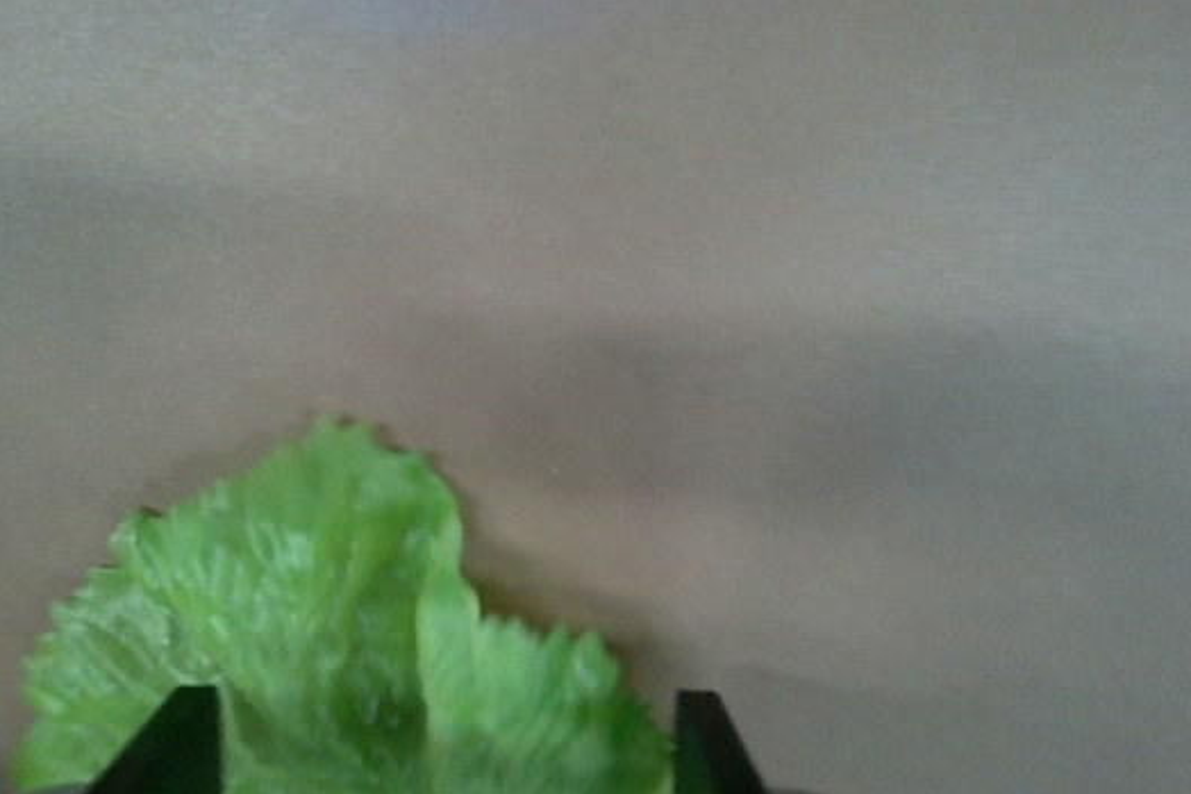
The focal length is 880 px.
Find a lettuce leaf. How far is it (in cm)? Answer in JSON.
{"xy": [448, 772], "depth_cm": 14.5}
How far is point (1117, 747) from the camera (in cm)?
16.4
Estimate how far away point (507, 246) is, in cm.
15.0
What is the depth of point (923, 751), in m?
0.166
